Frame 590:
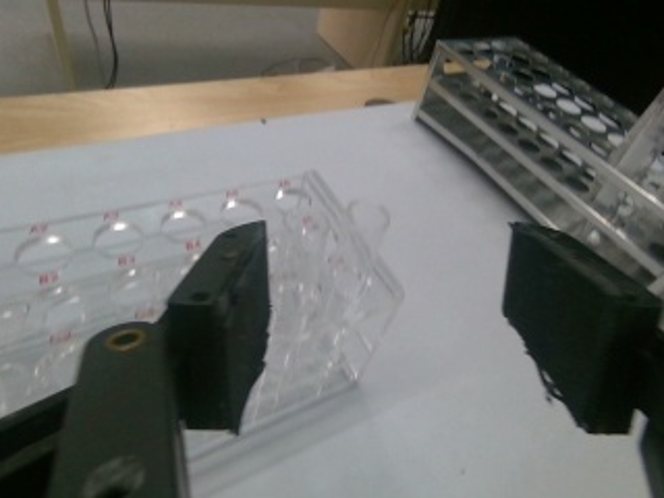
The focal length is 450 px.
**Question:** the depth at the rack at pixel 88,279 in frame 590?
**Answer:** Roughly 0.153m.

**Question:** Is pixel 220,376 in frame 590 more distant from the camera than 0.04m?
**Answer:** Yes.

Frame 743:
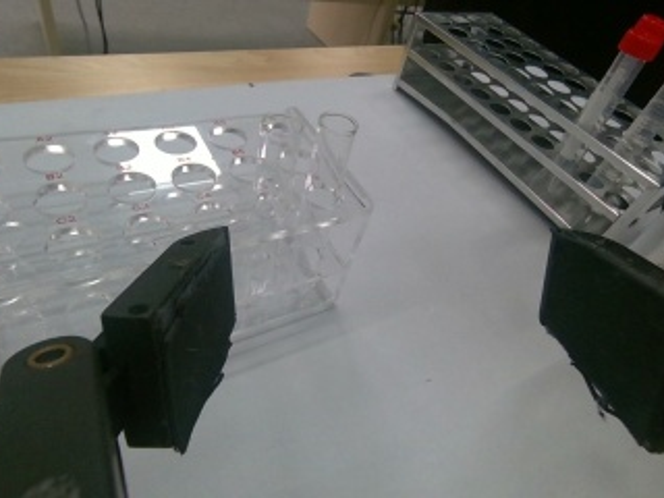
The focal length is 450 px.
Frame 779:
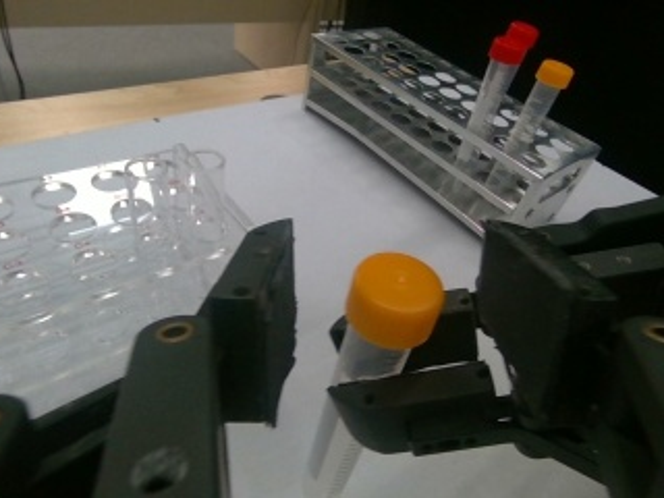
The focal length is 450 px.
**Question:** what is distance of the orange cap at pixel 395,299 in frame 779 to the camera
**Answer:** Roughly 0.096m.

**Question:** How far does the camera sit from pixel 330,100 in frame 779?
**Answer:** Roughly 0.429m.

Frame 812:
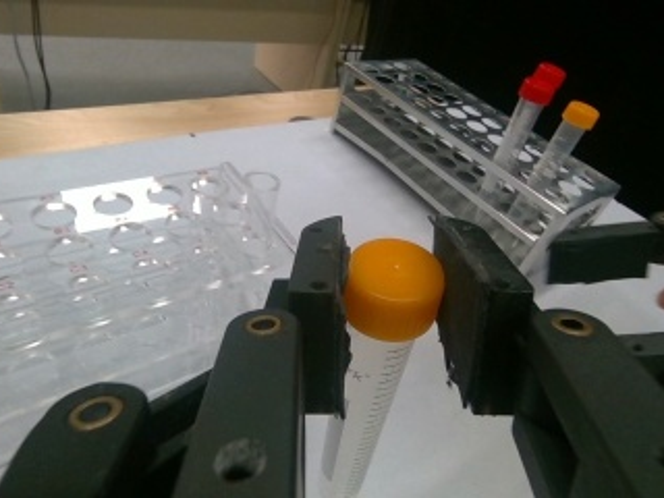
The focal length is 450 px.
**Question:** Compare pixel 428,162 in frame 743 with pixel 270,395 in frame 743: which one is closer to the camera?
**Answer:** Pixel 270,395 in frame 743.

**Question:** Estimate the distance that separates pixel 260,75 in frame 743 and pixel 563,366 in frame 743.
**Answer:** Roughly 0.364m.

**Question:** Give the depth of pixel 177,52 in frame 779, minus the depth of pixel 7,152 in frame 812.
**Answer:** 1.755m.

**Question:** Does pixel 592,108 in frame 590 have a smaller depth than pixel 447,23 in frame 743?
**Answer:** Yes.

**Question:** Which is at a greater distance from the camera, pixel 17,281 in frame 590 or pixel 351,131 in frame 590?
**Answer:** Pixel 351,131 in frame 590.

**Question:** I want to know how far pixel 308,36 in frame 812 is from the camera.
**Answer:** Roughly 1.721m.

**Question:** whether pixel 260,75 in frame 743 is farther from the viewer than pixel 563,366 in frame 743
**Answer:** Yes.

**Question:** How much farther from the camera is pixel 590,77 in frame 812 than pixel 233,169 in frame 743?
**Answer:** 0.789m.

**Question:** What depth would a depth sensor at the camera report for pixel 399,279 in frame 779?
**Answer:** Roughly 0.101m.

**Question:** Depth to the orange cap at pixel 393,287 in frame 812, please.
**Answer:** Roughly 0.094m.

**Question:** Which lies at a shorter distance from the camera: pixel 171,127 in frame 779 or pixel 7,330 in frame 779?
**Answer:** Pixel 7,330 in frame 779.

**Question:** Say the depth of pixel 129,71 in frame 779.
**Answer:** Roughly 1.884m.

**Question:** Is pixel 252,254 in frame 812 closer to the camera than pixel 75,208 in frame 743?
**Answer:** No.

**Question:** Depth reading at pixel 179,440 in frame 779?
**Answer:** Roughly 0.049m.

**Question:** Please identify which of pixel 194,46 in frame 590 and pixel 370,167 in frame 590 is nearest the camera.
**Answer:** Pixel 370,167 in frame 590.

